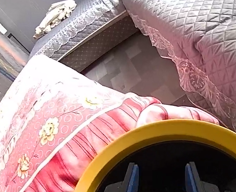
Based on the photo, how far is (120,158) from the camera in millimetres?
246

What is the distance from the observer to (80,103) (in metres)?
0.330

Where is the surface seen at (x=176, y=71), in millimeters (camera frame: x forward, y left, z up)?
(1054, -326, 140)

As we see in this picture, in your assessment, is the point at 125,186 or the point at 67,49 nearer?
the point at 125,186

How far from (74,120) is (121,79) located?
3.397 ft

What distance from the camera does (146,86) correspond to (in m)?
1.141

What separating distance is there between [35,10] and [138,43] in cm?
146.3

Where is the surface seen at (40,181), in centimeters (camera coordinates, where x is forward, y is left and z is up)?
(26.1, 12.5, -12.4)

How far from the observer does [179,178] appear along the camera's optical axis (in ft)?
0.738

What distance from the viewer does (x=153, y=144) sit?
23.2 cm

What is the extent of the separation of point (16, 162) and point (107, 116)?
211mm

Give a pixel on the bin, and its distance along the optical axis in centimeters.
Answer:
(181, 131), 20.7 centimeters

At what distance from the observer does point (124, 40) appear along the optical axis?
5.284 ft

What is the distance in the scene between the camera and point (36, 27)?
2.161 meters

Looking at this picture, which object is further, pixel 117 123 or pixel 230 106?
pixel 230 106

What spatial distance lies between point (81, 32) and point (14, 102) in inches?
37.59

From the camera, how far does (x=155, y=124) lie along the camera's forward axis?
228 millimetres
